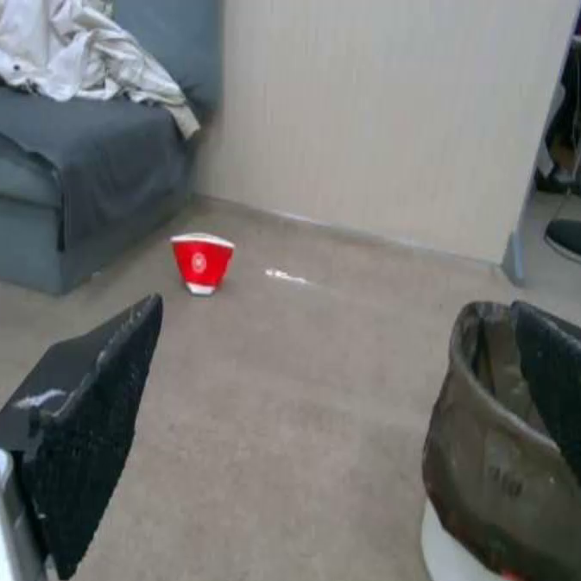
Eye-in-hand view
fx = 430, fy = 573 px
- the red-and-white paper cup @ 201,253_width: 0.122 m.
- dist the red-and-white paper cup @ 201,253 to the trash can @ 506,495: 0.779 m.
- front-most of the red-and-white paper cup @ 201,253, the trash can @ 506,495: The trash can.
